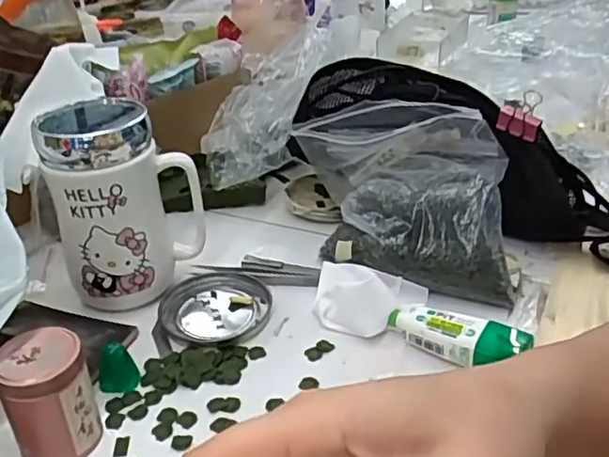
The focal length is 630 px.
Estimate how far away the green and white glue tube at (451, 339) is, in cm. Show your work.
Edges: (388, 319), (531, 348)
Actual size ~ 9.3 cm
Apparent size = sqrt((531 - 388)**2 + (348 - 319)**2) = 146 px
Distance from the camera = focal length * actual size / apparent size = 630 * 9.3 / 146 = 40.1 cm
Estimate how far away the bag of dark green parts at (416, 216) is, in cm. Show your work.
Edges: (305, 158), (507, 158)
Actual size ~ 15.7 cm
Apparent size = 507 - 305 = 202 px
Distance from the camera = focal length * actual size / apparent size = 630 * 15.7 / 202 = 49.0 cm
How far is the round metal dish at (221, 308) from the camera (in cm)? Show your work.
Edges: (158, 308), (272, 308)
Actual size ~ 8.2 cm
Apparent size = 272 - 158 = 114 px
Distance from the camera = focal length * actual size / apparent size = 630 * 8.2 / 114 = 45.3 cm
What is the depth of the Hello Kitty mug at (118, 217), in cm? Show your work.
Edges: (98, 97), (154, 300)
Actual size ~ 15.1 cm
Apparent size = sqrt((154 - 98)**2 + (300 - 97)**2) = 211 px
Distance from the camera = focal length * actual size / apparent size = 630 * 15.1 / 211 = 45.1 cm
